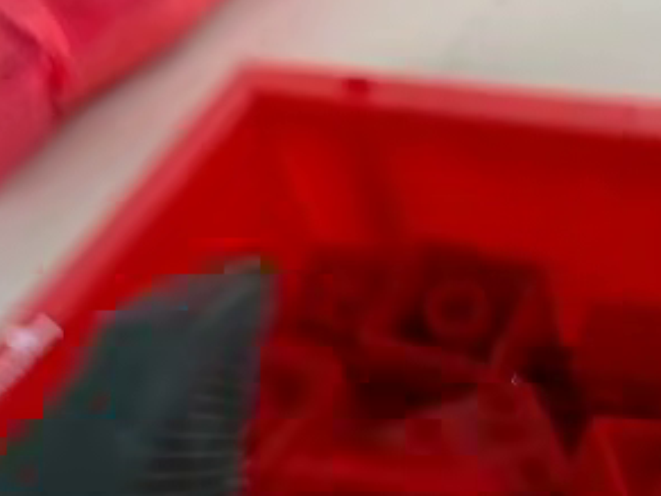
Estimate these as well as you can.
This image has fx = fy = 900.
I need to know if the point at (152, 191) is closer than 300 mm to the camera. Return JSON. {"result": true}
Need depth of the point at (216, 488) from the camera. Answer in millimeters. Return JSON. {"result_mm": 81}
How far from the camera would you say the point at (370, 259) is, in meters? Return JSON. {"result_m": 0.222}
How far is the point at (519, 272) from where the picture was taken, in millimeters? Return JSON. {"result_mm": 204}
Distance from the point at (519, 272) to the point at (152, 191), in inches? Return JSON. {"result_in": 3.3}
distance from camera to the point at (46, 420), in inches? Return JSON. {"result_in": 2.8}
